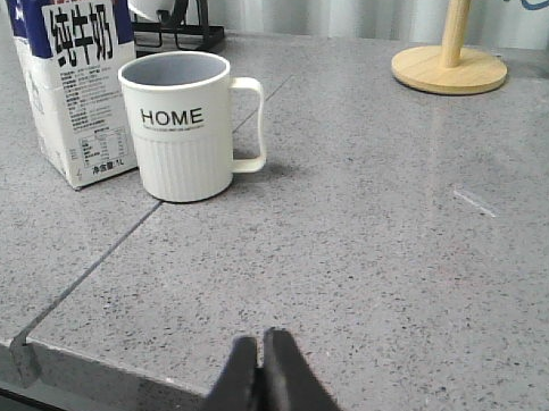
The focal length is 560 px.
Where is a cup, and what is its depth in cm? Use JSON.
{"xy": [176, 92], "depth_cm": 38.5}
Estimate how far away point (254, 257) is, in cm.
38.0
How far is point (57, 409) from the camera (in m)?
0.360
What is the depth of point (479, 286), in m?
0.347
